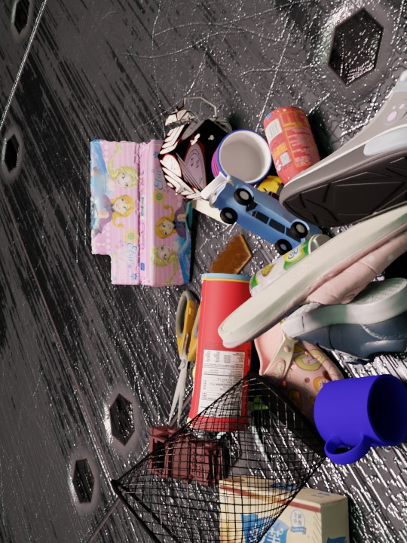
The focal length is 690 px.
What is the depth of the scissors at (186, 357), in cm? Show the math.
Edge pixels: (189, 291), (177, 423)
Real size parallel to the image plane: about 20.7 cm
Size in pixels = sqrt((189 - 177)^2 + (423 - 291)^2) = 133 px
Depth = focal length * real size / size in pixels = 690 * 20.7 / 133 = 107.4 cm
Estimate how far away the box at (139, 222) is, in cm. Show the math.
Edge pixels: (151, 140), (150, 286)
Real size parallel to the image plane: about 22.8 cm
Size in pixels = sqrt((151 - 150)^2 + (286 - 140)^2) = 146 px
Depth = focal length * real size / size in pixels = 690 * 22.8 / 146 = 107.8 cm
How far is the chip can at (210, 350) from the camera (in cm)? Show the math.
Edge pixels: (225, 273), (216, 432)
Real size parallel to the image plane: about 22.4 cm
Size in pixels = sqrt((225 - 216)^2 + (432 - 273)^2) = 159 px
Depth = focal length * real size / size in pixels = 690 * 22.4 / 159 = 97.2 cm
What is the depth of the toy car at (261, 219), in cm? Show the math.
Edge pixels: (207, 186), (305, 241)
Real size parallel to the image plane: about 14.7 cm
Size in pixels = sqrt((305 - 207)^2 + (241 - 186)^2) = 112 px
Depth = focal length * real size / size in pixels = 690 * 14.7 / 112 = 90.6 cm
